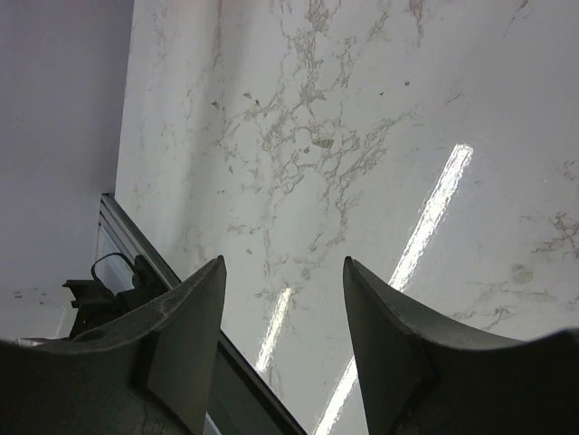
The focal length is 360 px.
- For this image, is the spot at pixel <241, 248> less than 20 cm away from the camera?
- No
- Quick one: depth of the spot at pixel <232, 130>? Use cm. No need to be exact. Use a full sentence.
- The image puts the spot at pixel <232, 130> at a depth of 44 cm.
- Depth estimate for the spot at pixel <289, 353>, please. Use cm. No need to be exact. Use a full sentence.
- The spot at pixel <289, 353> has a depth from the camera of 40 cm.
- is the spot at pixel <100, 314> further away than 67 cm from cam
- No
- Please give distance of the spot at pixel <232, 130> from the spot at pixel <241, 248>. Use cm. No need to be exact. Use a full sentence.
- Taking depth into account, the spot at pixel <232, 130> and the spot at pixel <241, 248> are 15 cm apart.
